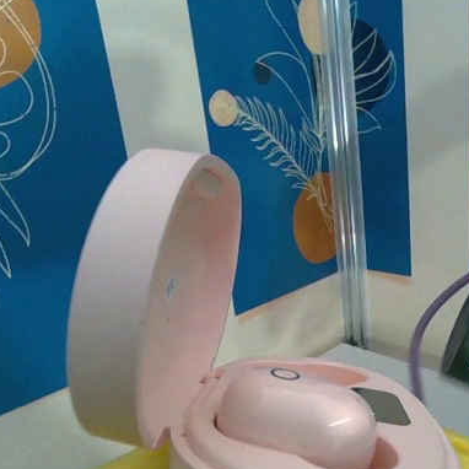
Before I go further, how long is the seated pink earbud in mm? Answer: That's around 21 mm.
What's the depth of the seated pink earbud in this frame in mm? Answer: The camera is 60 mm from the seated pink earbud.
